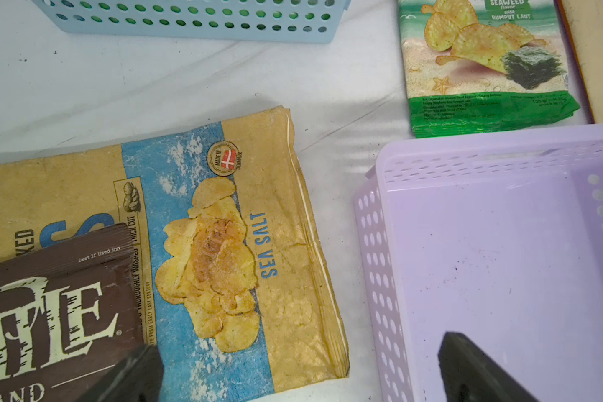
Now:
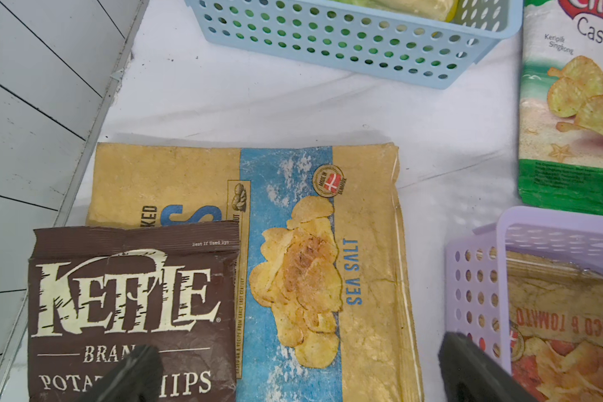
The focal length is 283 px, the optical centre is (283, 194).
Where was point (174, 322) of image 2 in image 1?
[66, 350]
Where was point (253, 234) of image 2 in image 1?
[153, 232]
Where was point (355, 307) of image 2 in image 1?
[270, 279]
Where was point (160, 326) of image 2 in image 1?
[51, 358]
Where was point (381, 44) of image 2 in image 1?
[248, 3]
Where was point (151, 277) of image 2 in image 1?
[31, 309]
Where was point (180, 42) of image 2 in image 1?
[32, 37]
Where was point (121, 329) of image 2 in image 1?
[5, 374]
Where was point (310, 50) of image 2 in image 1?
[180, 23]
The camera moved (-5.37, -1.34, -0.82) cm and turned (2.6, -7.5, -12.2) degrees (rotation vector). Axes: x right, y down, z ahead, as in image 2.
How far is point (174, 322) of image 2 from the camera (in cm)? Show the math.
Same point in image 1: (66, 350)
Lens distortion: small, but non-square pixels can throw off triangulation
Estimated depth ≈ 20.6 cm
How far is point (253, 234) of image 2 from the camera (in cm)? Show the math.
Same point in image 1: (153, 232)
Lens distortion: small
With the camera's turn undone = (153, 232) rotated by (-2.6, 7.5, 12.2) degrees = (189, 220)
Shift in x = 189 − 253 = -64 px
Pixels from centre = 189 − 283 = -94 px
Depth = (focal length × move right − pixels from centre × move ahead) / shift = (283 × (-5.37) − (-94) × (-0.82)) / (-64) = (-1519.71 − 77.08) / (-64) = -1596.79 / (-64) = 24.9 cm
